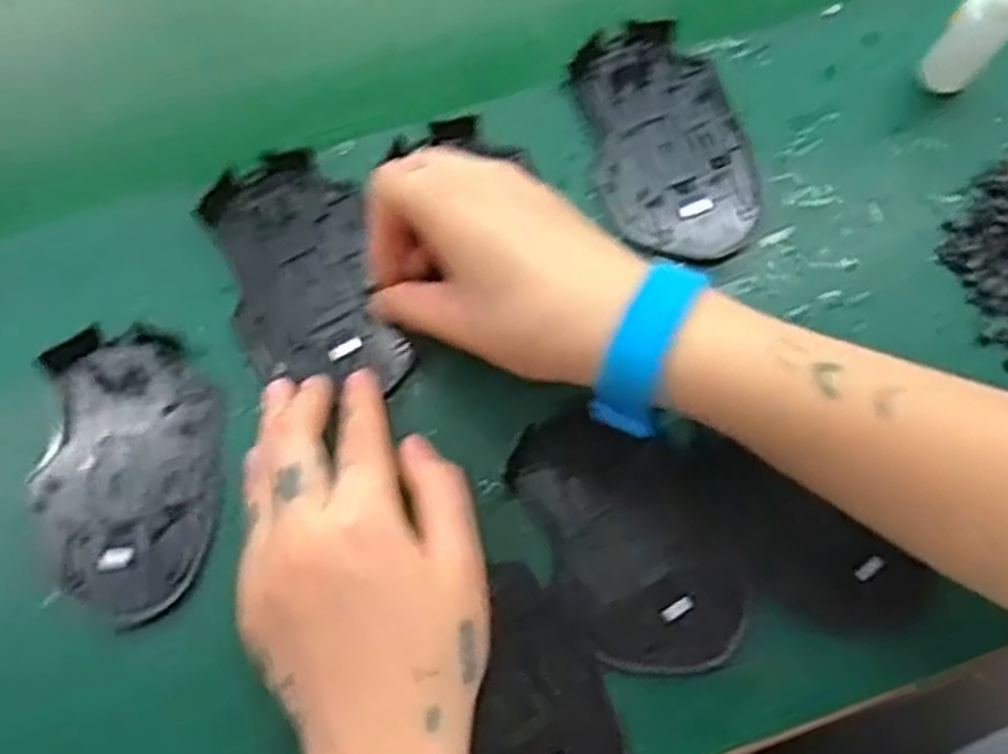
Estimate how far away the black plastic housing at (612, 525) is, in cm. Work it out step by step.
Edges: (564, 410), (695, 673)
Physical size ≈ 11.7 cm
Size in pixels = √((695 − 564)² + (673 − 410)²) = 294 px
Focal length ≈ 920 px
Distance = focal length × physical size / size in pixels = 920 × 11.7 / 294 = 36.6 cm
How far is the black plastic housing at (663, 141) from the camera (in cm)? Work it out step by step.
Edges: (625, 24), (707, 264)
Physical size ≈ 11.5 cm
Size in pixels = √((707 − 625)² + (264 − 24)²) = 254 px
Distance = focal length × physical size / size in pixels = 920 × 11.5 / 254 = 41.7 cm
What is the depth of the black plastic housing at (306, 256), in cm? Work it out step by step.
Edges: (302, 148), (386, 396)
Physical size ≈ 11.3 cm
Size in pixels = √((386 − 302)² + (396 − 148)²) = 262 px
Distance = focal length × physical size / size in pixels = 920 × 11.3 / 262 = 39.7 cm
